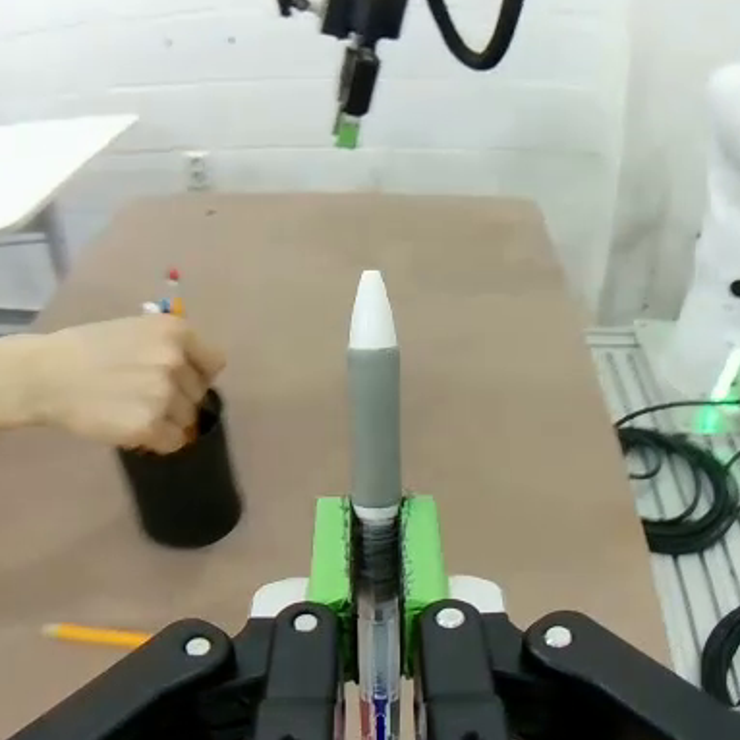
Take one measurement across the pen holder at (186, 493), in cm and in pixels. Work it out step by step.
True size ≈ 6.9 cm
Opposite edges: (132, 493), (228, 462)
Size in pixels = sqrt((228 - 132)^2 + (493 - 462)^2) = 101 px
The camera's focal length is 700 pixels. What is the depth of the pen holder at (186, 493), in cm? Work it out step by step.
Depth = focal length * true size / size in pixels = 700 * 6.9 / 101 = 47.8 cm
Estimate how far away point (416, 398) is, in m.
0.606
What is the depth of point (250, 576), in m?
0.461
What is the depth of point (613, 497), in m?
0.504
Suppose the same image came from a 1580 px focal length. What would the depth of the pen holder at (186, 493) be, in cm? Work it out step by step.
Depth = focal length * true size / size in pixels = 1580 * 6.9 / 101 = 107.9 cm
